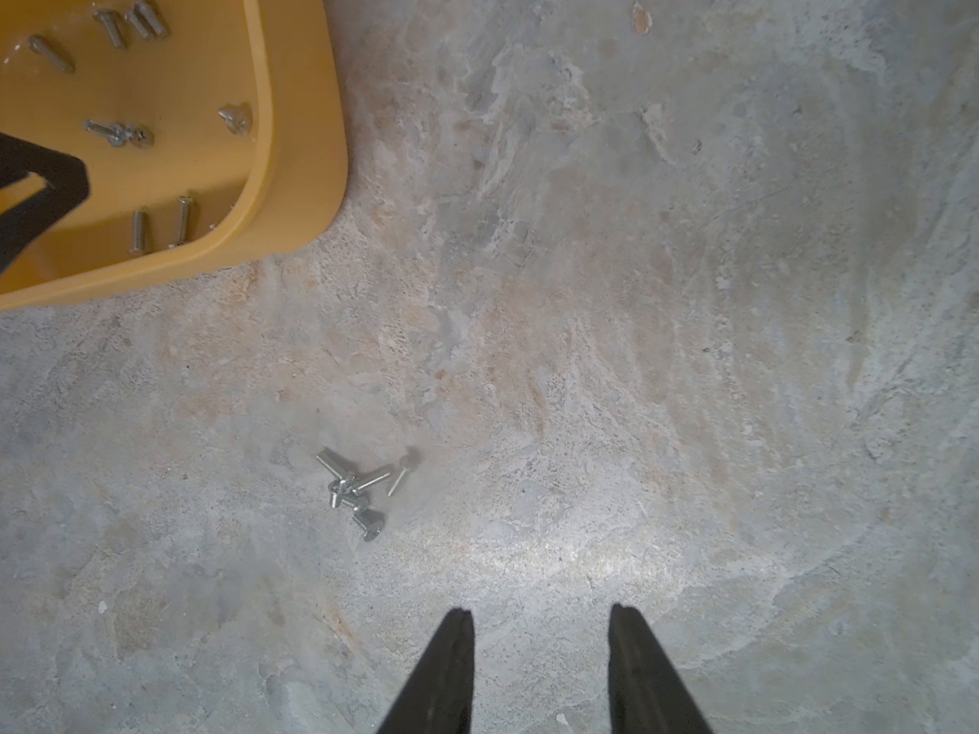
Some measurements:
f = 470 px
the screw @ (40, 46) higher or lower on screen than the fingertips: higher
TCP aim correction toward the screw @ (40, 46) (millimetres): left: 282 / up: 119
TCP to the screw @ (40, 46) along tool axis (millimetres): 243
